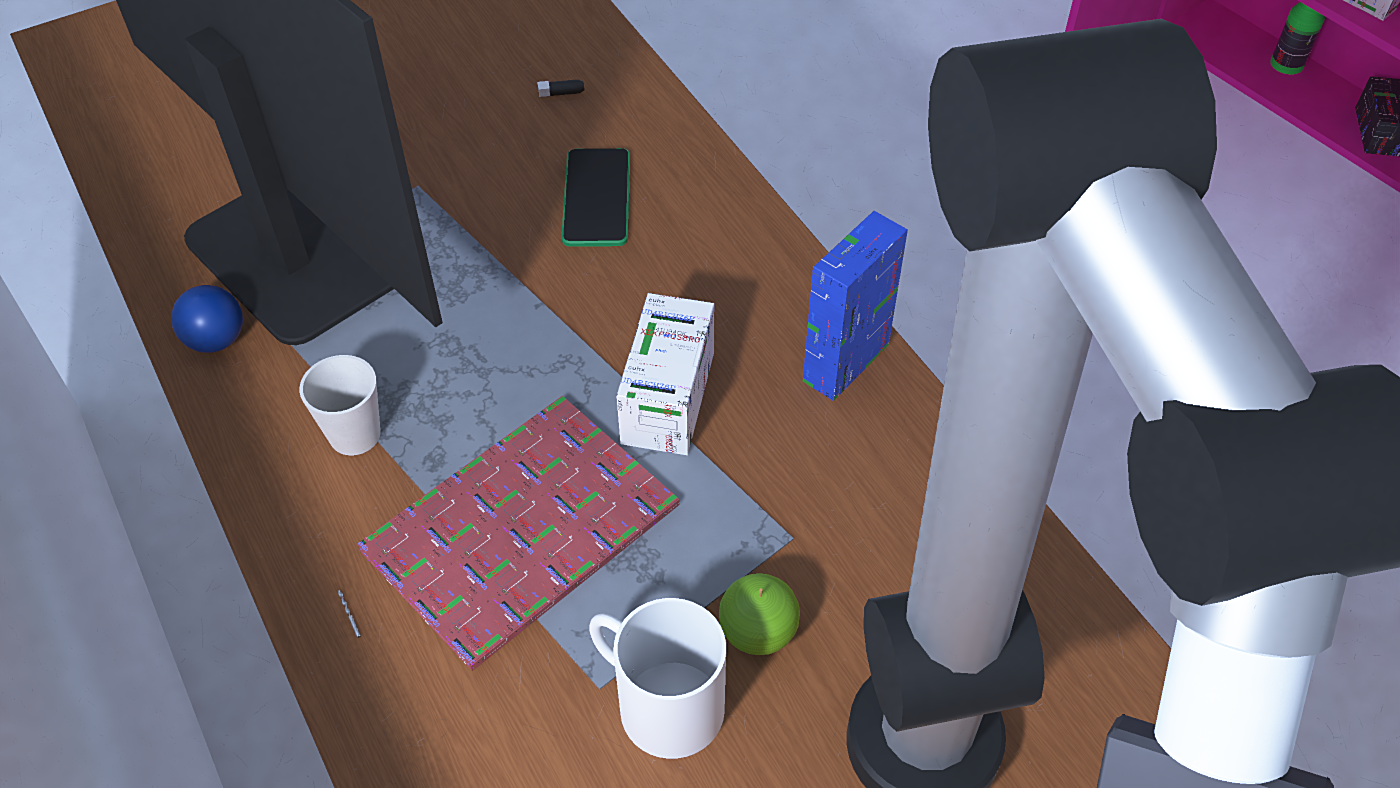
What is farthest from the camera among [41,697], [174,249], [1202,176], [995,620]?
[174,249]

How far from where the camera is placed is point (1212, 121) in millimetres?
621

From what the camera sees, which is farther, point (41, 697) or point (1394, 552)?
point (41, 697)

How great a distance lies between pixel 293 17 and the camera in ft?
3.564

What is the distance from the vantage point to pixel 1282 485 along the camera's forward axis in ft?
1.938

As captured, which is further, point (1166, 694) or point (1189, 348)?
point (1166, 694)

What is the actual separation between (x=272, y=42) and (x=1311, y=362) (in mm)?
1732

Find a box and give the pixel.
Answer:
[853, 304]

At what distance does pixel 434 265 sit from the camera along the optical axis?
145.8 cm

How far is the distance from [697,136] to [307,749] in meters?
0.956

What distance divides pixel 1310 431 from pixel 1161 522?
0.270 ft

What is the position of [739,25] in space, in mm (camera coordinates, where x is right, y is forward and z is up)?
(78, 2755, 730)

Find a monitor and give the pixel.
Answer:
(305, 139)

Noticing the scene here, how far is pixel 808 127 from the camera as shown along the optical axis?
2573 mm

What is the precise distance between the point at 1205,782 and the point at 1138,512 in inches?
5.25

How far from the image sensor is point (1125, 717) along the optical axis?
702mm

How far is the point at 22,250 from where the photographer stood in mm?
2389

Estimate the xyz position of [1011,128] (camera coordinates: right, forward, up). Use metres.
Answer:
(0.136, 0.607, 0.116)

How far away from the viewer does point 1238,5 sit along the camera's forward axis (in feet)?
8.968
